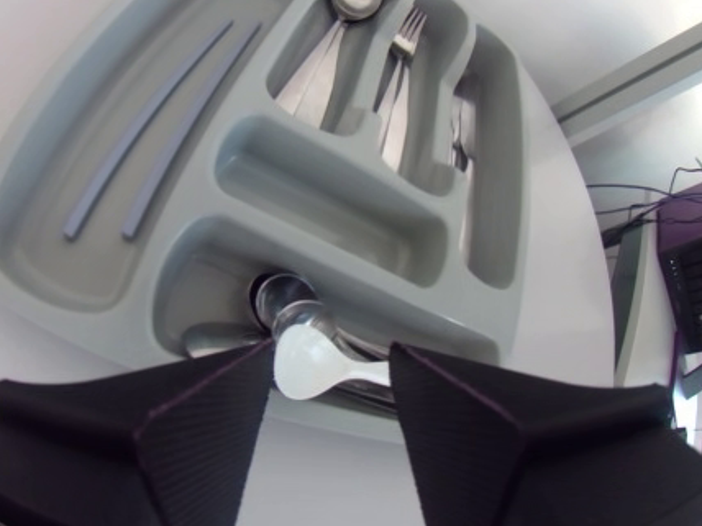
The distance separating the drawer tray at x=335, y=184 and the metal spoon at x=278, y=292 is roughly 6.1 cm.
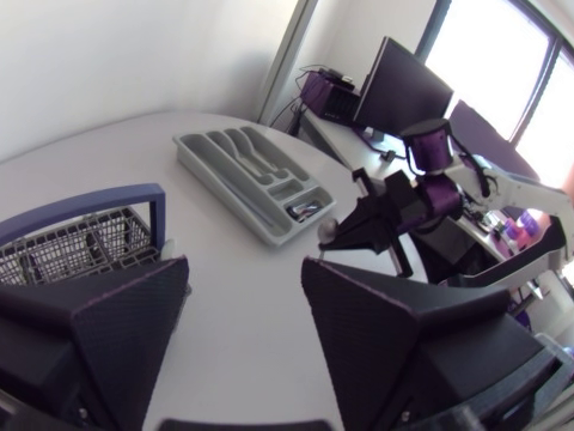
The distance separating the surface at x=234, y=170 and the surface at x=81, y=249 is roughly 41.8 cm.
